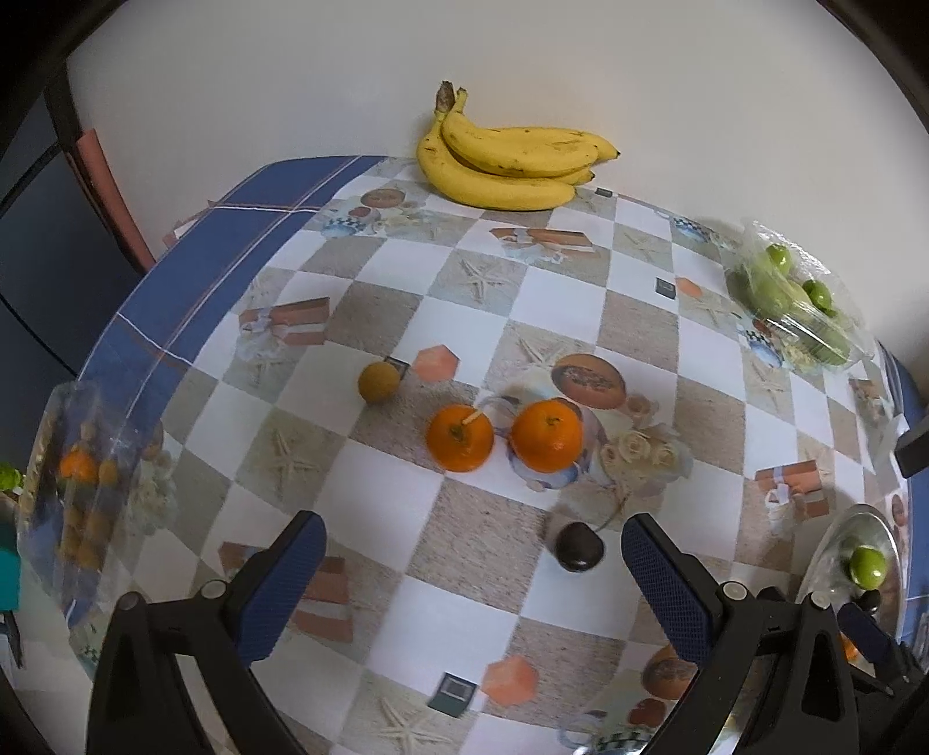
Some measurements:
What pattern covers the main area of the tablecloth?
The tablecloth has a checked pattern of pale and sandy grey-brown squares, decorated with printed motifs such as starfish.
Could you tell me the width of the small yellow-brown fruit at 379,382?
Around 27 mm, I'd say.
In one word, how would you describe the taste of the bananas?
Indeterminable
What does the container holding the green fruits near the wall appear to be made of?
Clear plastic
